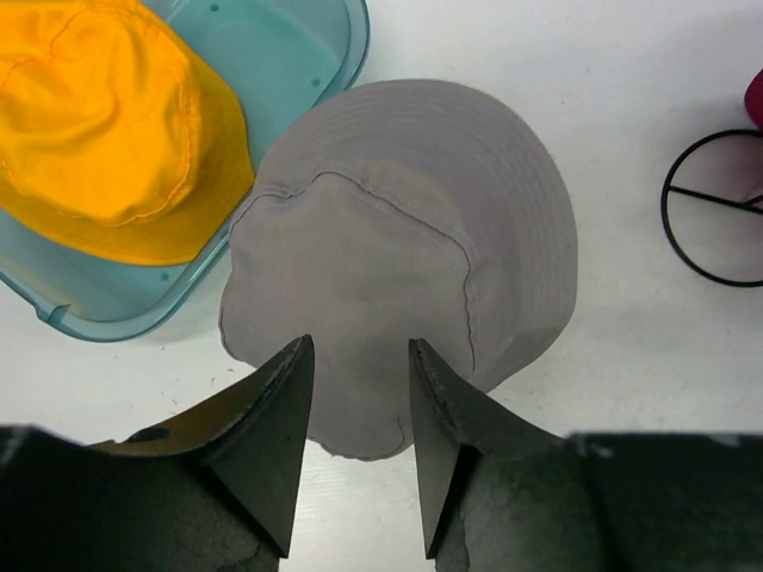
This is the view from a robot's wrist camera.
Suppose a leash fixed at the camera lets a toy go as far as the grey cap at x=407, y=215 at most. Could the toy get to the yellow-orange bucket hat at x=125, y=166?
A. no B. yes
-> A.
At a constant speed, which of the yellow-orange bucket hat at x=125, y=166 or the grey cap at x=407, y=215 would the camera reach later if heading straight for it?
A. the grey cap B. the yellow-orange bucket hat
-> B.
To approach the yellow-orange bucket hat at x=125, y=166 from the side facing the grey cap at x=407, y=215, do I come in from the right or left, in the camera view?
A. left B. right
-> B.
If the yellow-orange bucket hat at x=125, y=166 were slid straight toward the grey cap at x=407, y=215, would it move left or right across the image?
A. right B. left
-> A.
